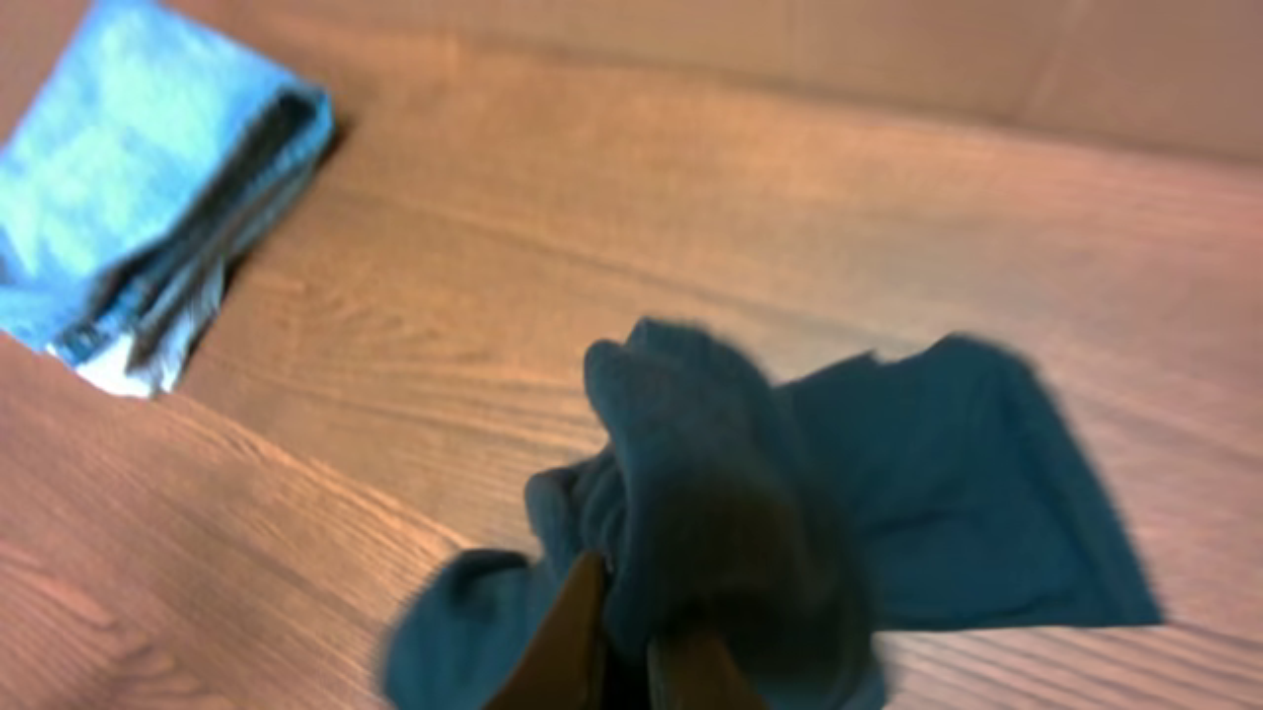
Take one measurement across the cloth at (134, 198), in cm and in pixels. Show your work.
Actual size ≈ 28.1 cm
Endpoints: (42, 350), (230, 42)
Apparent size = √((230 - 42)² + (350 - 42)²) = 361 px
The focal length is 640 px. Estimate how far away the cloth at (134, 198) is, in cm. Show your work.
Distance from the camera = focal length × actual size / apparent size = 640 × 28.1 / 361 = 49.8 cm
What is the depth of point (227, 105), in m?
0.484
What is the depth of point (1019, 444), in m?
0.352
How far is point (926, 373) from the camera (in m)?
0.375
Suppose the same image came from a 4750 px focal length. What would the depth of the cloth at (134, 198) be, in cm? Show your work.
Distance from the camera = focal length × actual size / apparent size = 4750 × 28.1 / 361 = 369.7 cm
